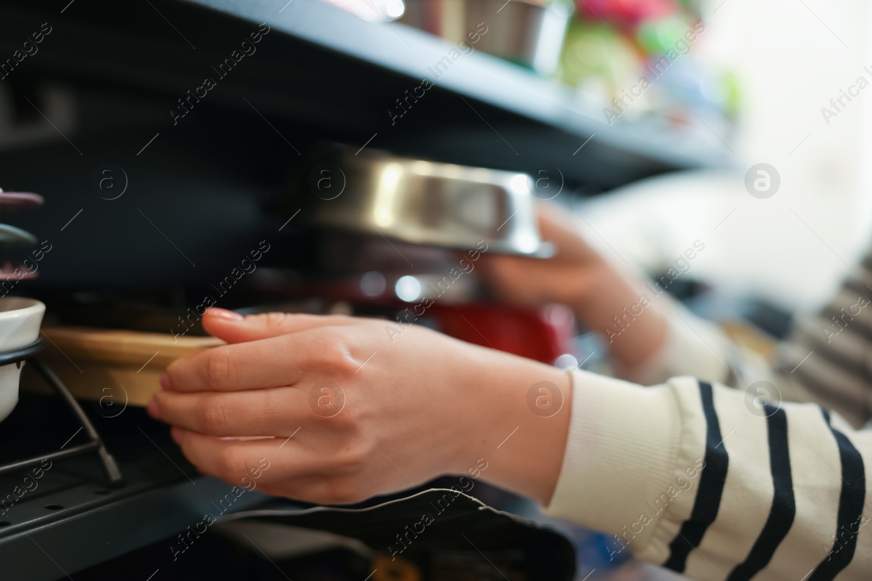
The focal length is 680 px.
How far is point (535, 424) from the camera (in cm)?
34.0
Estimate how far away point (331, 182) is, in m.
0.451
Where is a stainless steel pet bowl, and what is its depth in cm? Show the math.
Position in the image: (421, 201)
Endpoints: (301, 184), (534, 220)
Size in the image = sqrt((534 - 301)**2 + (220 - 184)**2) = 236 px
True size ~ 15.5 cm
Distance from the camera = focal length * true size / size in the image = 680 * 15.5 / 236 = 44.7 cm
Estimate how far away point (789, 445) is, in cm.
34.5
